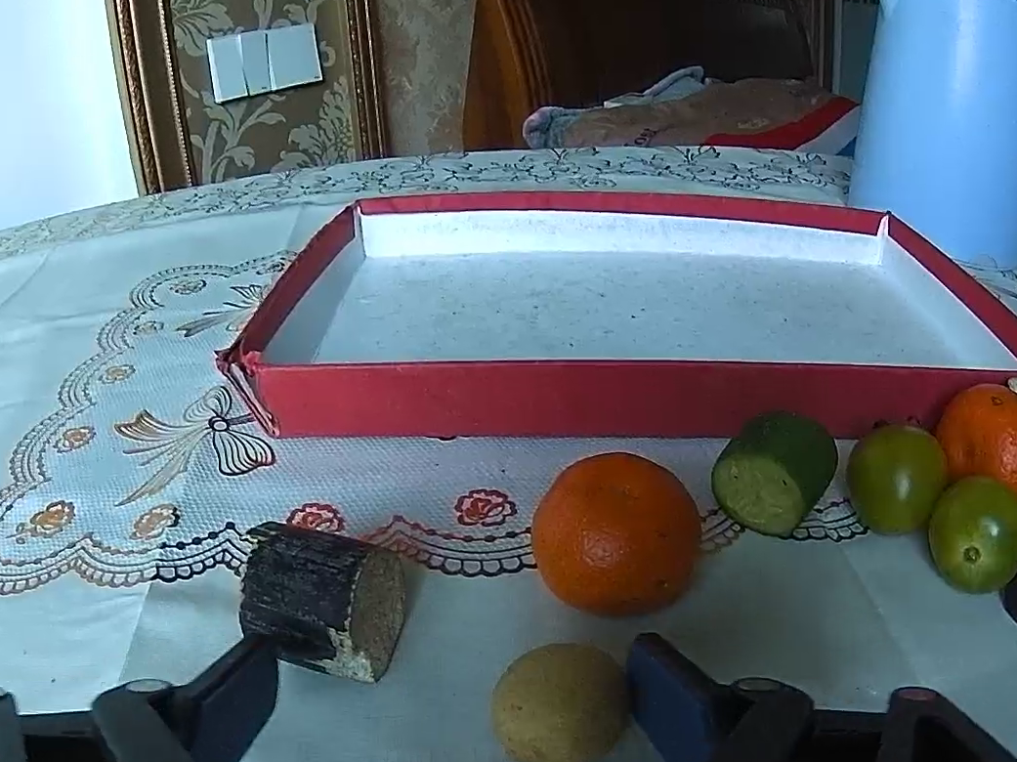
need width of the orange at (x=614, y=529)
43 mm
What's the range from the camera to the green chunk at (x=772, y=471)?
191 mm
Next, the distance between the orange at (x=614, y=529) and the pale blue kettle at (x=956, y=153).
422 mm
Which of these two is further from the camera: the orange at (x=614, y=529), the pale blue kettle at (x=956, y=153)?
the pale blue kettle
